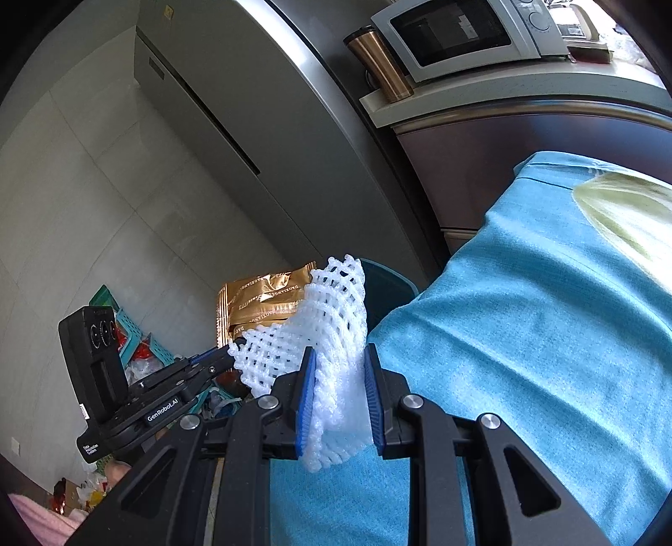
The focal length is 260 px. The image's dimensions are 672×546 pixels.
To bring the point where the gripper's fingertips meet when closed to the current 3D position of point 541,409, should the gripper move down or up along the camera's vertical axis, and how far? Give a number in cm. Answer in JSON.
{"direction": "down", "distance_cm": 2.4}

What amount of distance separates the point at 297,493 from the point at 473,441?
132mm

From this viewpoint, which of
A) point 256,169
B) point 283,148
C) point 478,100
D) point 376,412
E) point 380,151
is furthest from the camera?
point 256,169

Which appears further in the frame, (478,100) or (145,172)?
(145,172)

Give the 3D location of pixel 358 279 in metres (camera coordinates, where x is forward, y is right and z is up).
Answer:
(0.143, 0.011, 0.006)

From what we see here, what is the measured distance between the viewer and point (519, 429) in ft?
0.298

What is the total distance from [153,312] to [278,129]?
1065mm

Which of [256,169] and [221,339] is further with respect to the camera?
[256,169]

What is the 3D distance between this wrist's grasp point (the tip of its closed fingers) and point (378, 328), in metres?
0.071

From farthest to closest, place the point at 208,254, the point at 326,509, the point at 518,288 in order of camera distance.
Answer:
the point at 208,254 > the point at 518,288 > the point at 326,509

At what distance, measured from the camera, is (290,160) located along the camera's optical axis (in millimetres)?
689

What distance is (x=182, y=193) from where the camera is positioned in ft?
3.419

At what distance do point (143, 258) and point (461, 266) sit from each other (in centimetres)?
132.7

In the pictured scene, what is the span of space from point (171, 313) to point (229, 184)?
710 mm

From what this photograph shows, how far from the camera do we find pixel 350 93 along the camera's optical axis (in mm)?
472

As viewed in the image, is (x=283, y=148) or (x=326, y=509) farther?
(x=283, y=148)

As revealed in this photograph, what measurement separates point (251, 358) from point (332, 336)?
0.223 ft

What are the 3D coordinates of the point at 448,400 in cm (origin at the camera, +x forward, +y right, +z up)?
(12.4, 6.1, -6.0)

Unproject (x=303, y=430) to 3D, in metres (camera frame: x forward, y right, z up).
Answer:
(0.072, -0.011, -0.044)

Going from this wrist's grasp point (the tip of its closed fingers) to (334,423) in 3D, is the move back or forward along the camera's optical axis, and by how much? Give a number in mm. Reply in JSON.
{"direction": "back", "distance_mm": 21}

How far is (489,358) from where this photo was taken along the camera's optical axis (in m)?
0.128

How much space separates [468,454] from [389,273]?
0.843 ft

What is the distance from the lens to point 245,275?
133.5 centimetres

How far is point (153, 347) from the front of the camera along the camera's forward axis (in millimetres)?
1048

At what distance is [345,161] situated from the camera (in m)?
0.567

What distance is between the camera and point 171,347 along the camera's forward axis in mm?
1156

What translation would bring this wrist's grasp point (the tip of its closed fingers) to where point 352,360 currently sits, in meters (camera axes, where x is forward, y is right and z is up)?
(-0.010, 0.006, 0.004)
